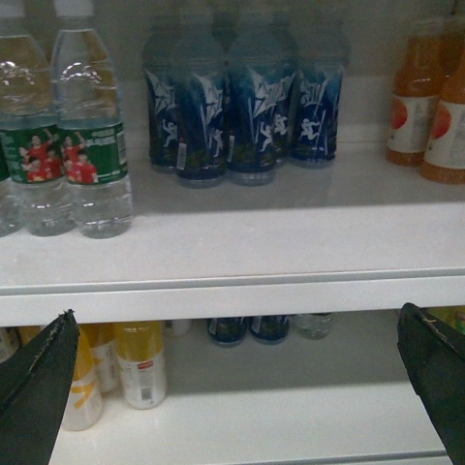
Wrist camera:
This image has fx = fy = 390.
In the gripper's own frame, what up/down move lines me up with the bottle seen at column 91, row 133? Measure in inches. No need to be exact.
Shift 1 inch down.
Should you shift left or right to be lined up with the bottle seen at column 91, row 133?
Left, no doubt.
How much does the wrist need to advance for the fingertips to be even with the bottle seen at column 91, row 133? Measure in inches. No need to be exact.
Something like 11 inches.
